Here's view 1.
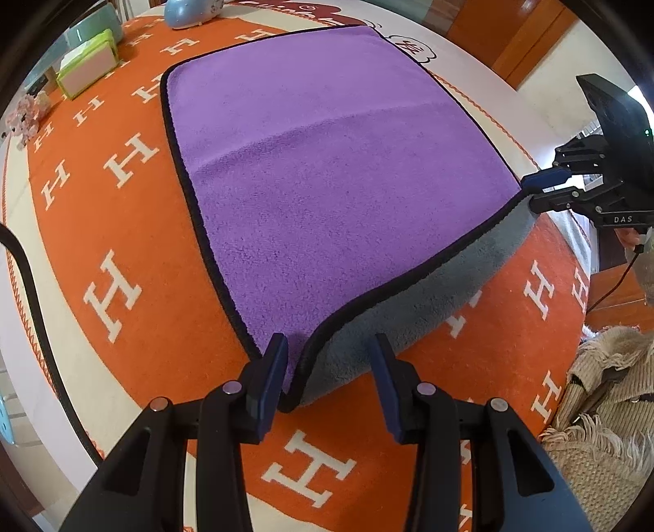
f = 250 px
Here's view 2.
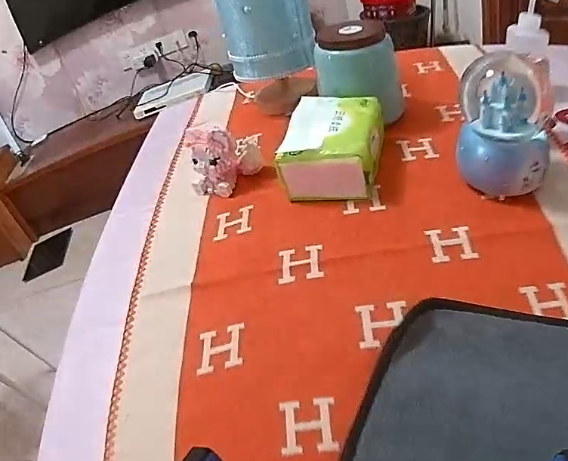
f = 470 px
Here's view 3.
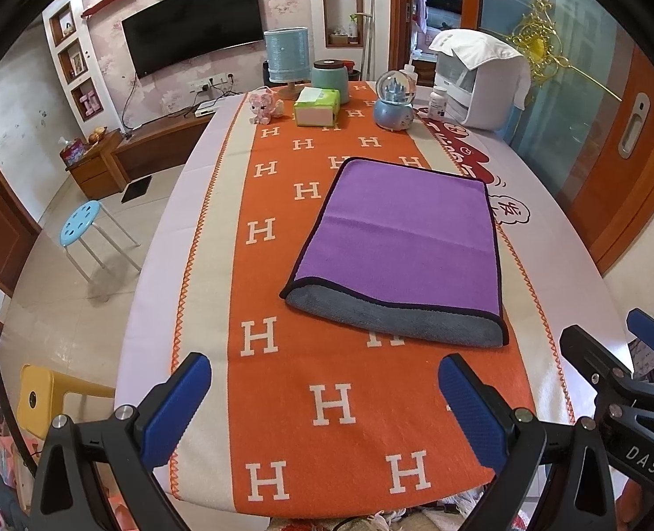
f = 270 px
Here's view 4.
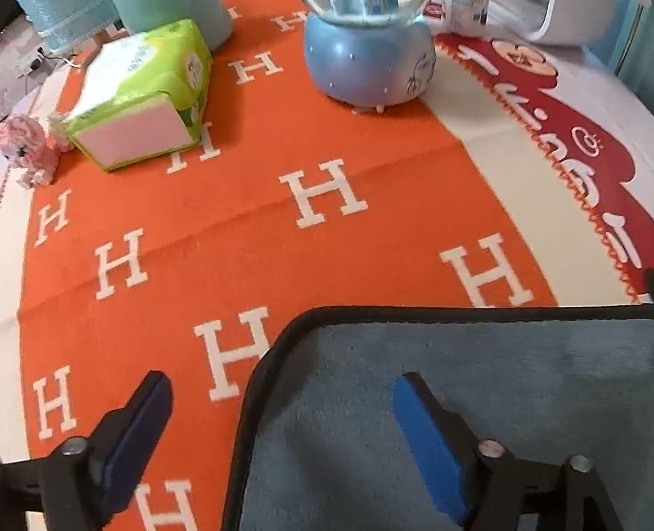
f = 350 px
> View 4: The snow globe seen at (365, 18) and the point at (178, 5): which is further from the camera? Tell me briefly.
The point at (178, 5) is more distant.
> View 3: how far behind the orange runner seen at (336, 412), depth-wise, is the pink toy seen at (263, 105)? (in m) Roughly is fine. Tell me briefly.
The pink toy seen at (263, 105) is farther by 0.36 m.
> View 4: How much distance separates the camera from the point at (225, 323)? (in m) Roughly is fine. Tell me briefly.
0.19 m from the camera.
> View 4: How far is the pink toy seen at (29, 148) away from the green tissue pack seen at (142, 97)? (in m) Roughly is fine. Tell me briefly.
They're about 0.16 m apart.
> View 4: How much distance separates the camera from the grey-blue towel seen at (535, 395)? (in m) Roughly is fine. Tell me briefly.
Depth: 0.15 m.
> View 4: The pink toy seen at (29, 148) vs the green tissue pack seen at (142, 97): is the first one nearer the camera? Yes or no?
no
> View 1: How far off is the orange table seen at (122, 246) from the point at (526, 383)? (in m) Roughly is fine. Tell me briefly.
Roughly 0.34 m.
